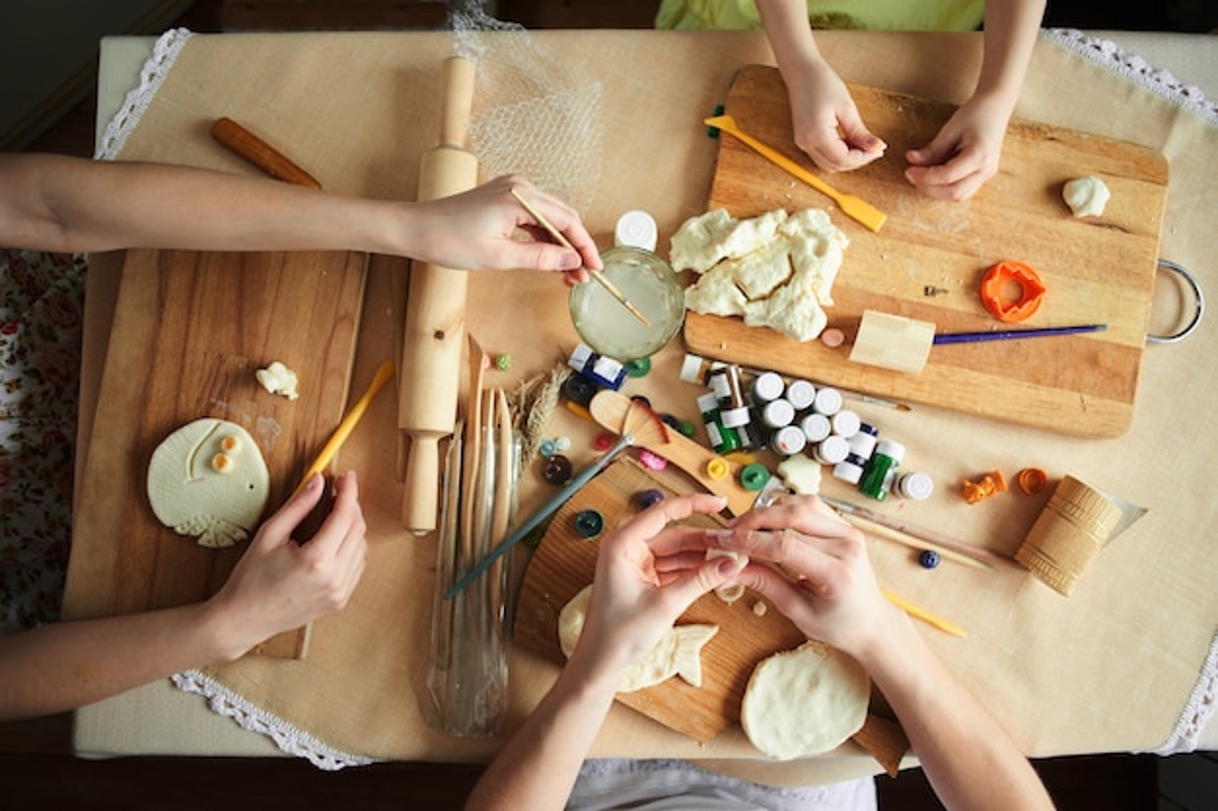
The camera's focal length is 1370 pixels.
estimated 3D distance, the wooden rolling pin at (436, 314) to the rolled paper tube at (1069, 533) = 0.60 meters.
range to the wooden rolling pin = 1.22 meters.
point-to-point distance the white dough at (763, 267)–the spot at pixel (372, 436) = 0.39 meters.
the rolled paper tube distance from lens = 1.21 meters.
